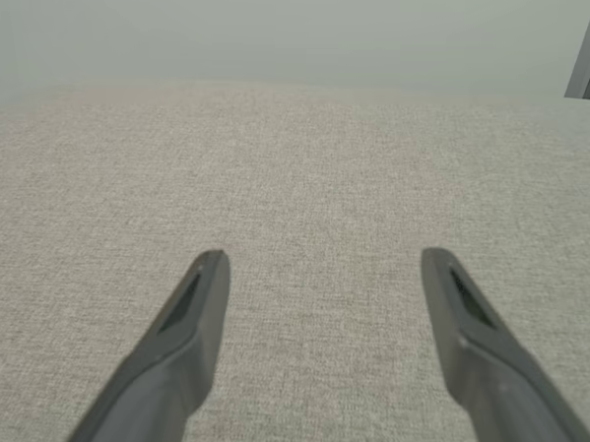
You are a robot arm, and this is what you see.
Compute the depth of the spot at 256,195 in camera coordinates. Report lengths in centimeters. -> 27 centimeters
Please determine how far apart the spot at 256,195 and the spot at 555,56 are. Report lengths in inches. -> 23 inches
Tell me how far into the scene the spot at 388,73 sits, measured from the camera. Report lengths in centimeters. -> 69 centimeters
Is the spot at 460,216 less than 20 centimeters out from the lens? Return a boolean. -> false
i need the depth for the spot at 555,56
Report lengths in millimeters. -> 648 millimeters
